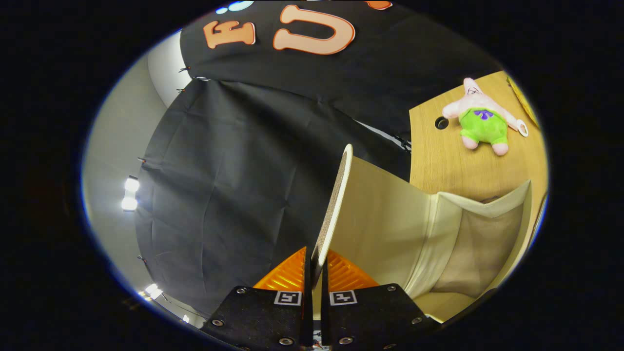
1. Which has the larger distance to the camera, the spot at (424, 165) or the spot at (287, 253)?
Of the pair the spot at (424, 165) and the spot at (287, 253), the one farther out is the spot at (287, 253).
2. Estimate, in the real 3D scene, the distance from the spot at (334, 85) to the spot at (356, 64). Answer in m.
The segment joining the spot at (334, 85) and the spot at (356, 64) has a length of 0.204 meters.
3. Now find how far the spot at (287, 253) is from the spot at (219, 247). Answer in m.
The straight-line distance between the spot at (219, 247) and the spot at (287, 253) is 0.360 meters.
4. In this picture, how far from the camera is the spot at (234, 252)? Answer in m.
Seen from the camera, the spot at (234, 252) lies at a depth of 0.659 meters.
